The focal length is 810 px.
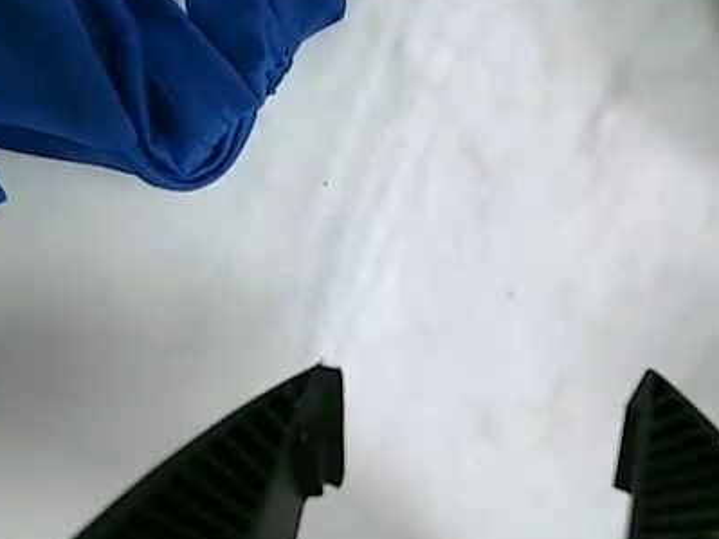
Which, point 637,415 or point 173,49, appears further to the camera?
point 173,49

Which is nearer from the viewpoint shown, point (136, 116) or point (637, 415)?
point (637, 415)

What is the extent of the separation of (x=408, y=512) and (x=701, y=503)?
143mm

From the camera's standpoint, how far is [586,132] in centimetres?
18.8

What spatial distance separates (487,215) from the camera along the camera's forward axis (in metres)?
0.196

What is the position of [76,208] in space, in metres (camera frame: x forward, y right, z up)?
(0.199, -0.068, 0.015)

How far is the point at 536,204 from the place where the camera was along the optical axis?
0.195 metres

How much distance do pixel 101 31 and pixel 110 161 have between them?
26 millimetres

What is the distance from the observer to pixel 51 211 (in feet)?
0.656

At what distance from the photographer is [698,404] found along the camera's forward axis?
213 mm

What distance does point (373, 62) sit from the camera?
0.602 ft

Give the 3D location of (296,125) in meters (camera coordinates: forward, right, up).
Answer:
(0.189, -0.015, 0.033)

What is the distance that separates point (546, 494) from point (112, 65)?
158 mm

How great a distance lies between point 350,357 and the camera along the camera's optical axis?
0.696 ft

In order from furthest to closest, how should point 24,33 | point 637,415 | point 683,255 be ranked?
point 683,255, point 24,33, point 637,415

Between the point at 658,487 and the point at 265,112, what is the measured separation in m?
0.124

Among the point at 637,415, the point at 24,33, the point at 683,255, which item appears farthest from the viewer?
the point at 683,255

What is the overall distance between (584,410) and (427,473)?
0.152ft

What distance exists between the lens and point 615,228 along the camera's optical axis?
0.645 ft

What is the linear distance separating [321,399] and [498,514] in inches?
4.93

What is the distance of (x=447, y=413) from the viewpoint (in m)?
0.218

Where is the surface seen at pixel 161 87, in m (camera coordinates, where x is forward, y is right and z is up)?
(0.164, -0.039, 0.036)

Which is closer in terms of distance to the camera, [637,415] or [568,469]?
[637,415]
